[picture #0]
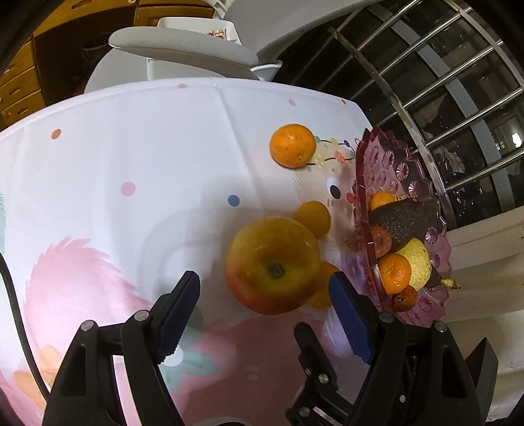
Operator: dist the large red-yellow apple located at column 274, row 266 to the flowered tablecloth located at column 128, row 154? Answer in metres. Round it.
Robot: about 0.15 metres
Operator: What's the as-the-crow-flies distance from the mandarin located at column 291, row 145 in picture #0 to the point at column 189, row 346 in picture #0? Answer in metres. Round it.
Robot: about 0.19 metres
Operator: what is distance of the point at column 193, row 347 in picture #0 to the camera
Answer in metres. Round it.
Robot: about 0.12 metres
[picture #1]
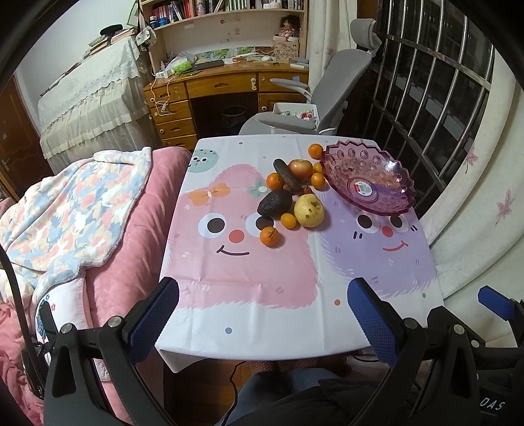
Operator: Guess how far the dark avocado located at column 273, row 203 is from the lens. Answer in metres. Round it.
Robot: about 0.43 metres
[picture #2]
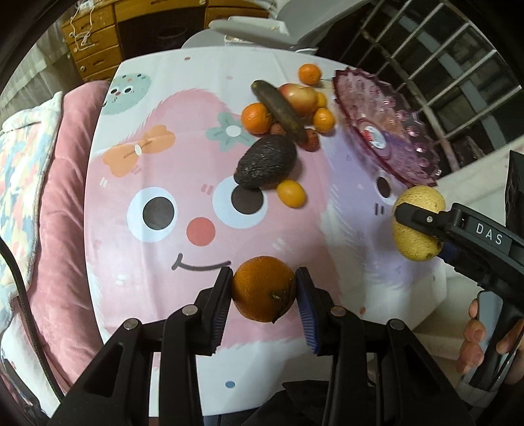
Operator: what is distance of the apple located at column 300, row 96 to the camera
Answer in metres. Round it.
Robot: about 0.24 metres
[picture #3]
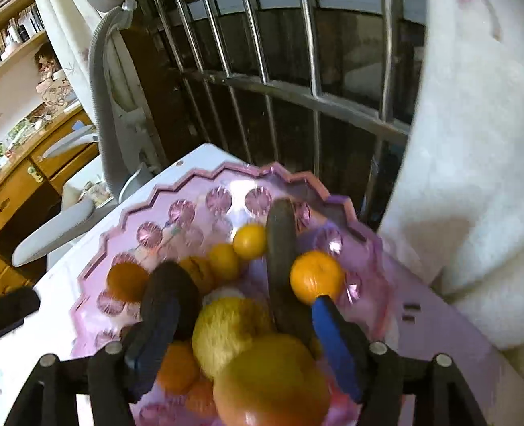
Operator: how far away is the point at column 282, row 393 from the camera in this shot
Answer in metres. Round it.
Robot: about 0.09 metres
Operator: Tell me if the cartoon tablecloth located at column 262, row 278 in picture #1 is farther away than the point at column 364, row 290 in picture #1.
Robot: yes
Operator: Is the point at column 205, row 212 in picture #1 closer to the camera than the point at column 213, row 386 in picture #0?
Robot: no
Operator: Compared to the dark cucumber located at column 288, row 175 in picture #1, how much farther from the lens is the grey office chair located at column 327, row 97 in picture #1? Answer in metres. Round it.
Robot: about 0.29 metres
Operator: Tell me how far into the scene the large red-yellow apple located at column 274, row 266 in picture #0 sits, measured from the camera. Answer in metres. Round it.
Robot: about 0.12 metres
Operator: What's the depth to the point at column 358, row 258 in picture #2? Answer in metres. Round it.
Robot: about 0.27 metres
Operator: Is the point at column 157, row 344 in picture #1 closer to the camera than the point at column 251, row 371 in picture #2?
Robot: no
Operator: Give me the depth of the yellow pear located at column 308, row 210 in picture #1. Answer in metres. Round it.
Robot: about 0.40 metres
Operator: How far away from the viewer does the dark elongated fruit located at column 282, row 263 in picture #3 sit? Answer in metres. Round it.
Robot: about 0.20 metres
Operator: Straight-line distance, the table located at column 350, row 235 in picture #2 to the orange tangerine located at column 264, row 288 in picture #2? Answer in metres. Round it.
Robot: about 0.22 metres
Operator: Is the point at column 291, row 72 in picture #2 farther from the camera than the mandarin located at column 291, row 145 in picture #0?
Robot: yes
